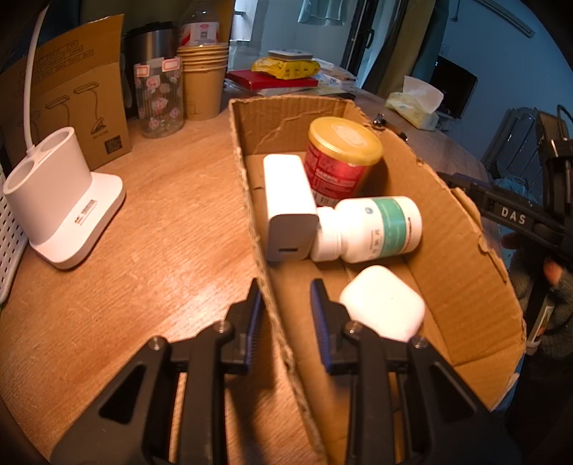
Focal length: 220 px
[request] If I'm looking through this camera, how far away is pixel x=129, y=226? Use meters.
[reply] Around 0.145 m
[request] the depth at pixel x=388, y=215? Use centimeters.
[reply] Around 12.6 cm
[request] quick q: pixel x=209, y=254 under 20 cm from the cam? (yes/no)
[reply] Yes
